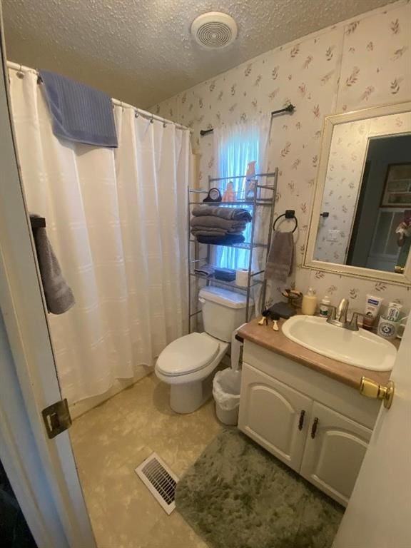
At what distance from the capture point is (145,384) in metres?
1.90

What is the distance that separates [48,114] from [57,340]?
4.01 ft

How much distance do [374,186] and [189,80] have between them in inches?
57.5

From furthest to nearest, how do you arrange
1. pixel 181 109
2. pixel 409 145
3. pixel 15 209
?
pixel 181 109, pixel 409 145, pixel 15 209

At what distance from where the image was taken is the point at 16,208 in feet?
1.24

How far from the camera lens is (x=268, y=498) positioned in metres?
1.16

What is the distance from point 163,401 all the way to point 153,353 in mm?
382

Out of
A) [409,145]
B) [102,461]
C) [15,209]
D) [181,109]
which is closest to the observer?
[15,209]

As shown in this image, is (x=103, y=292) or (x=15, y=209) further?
(x=103, y=292)

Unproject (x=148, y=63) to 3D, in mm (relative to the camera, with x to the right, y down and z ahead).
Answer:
(-363, -1332, 1456)

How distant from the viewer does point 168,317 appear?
2.01m

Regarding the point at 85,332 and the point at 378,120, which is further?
the point at 85,332

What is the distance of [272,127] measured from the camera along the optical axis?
1.45 m

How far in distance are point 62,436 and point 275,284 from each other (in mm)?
1411

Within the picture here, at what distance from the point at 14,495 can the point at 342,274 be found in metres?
1.56

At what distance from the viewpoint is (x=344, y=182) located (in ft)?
4.17

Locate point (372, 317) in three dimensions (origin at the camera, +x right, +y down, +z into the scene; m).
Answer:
(0.88, 0.23, 1.22)

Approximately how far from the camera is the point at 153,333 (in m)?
1.94

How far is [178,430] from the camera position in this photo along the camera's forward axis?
1520 millimetres

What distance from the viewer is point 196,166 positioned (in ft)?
6.30

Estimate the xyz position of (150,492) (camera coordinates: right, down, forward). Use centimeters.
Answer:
(-28, 113, 119)

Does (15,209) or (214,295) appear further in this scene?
(214,295)

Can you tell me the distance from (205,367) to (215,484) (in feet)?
1.89
